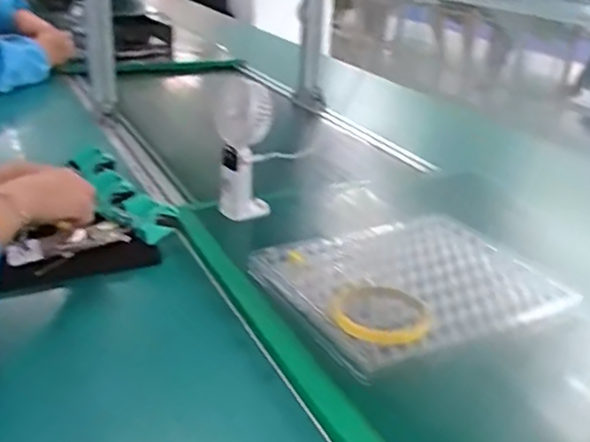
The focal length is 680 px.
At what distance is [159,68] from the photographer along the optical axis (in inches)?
95.60

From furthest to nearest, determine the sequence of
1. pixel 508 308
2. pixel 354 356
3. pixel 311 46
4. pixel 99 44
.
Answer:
pixel 311 46 > pixel 99 44 > pixel 508 308 > pixel 354 356

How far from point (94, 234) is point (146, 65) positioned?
5.279 feet

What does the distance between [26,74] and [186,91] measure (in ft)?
1.964

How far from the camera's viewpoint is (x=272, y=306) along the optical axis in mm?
754

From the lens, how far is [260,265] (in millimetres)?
751

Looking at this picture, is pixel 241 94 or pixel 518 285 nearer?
pixel 518 285

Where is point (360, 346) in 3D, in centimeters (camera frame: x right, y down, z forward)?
(6.0, 11.4, 61.7)

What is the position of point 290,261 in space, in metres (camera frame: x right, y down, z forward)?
(-0.005, 0.046, 0.773)

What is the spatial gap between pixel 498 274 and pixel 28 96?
1.510 metres

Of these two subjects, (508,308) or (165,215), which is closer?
(508,308)

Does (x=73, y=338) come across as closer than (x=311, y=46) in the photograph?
Yes

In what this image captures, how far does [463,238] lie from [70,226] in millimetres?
479

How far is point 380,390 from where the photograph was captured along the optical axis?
2.002 ft

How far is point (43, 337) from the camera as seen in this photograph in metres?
0.765

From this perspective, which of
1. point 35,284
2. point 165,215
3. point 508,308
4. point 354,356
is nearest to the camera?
point 354,356

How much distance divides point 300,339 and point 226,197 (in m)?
0.270

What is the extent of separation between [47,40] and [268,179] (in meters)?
1.302

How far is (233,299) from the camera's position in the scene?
2.405 feet

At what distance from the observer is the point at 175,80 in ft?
8.070

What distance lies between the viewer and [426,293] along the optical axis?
0.705 m

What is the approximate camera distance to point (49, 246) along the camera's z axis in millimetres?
842

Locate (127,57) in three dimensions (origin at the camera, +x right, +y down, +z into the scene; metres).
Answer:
(-0.559, -0.549, 2.261)
